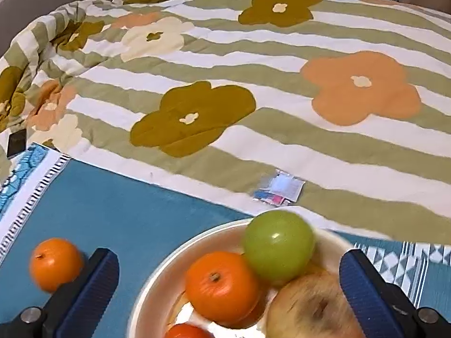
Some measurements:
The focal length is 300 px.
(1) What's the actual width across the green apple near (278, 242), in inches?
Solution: Something like 1.9 inches.
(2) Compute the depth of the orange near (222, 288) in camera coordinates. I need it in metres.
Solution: Around 0.193 metres.
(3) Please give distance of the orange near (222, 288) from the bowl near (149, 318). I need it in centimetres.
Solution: Approximately 7.2 centimetres.
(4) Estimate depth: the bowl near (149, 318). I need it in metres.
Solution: About 0.212 metres.
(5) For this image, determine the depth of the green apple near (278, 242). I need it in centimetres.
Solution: Roughly 18.7 centimetres.
